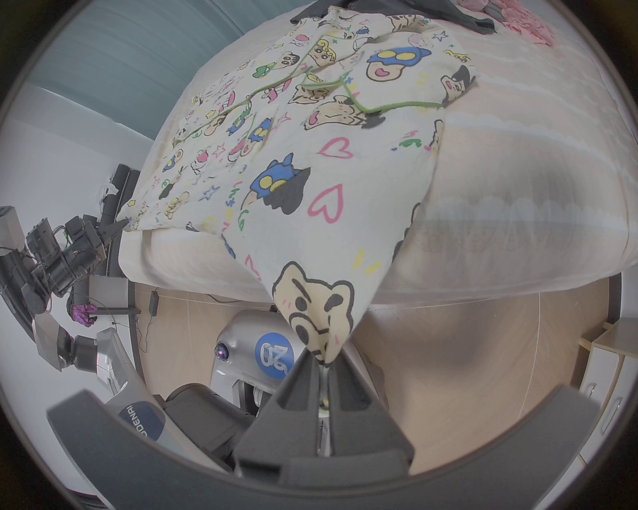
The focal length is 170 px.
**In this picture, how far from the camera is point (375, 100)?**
0.099 meters

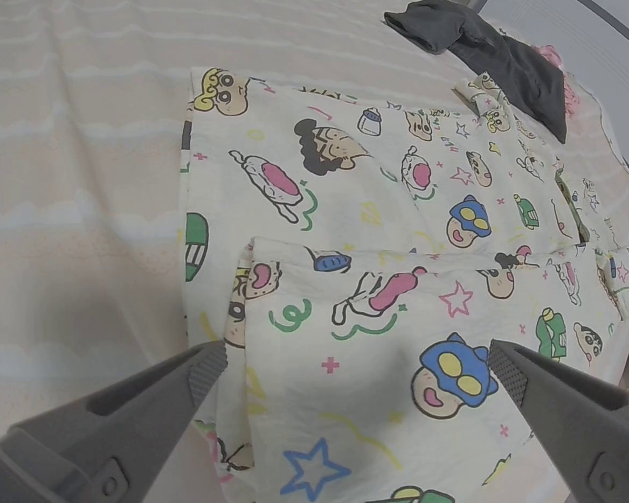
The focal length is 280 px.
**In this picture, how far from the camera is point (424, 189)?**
0.221 meters

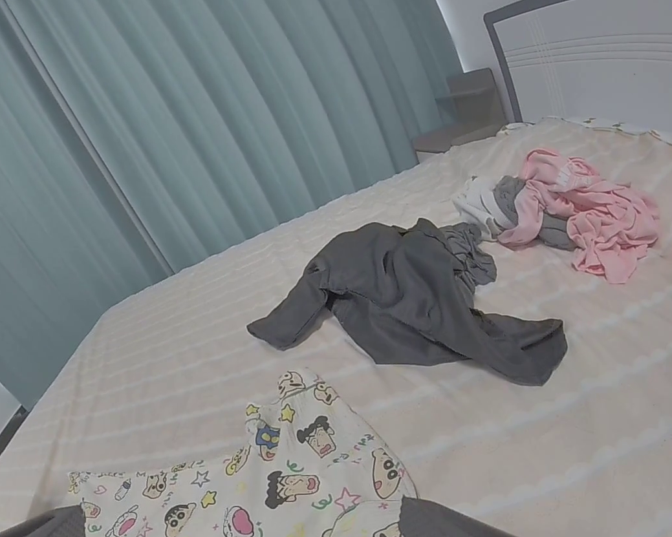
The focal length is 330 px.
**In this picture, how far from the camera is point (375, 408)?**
0.393 meters

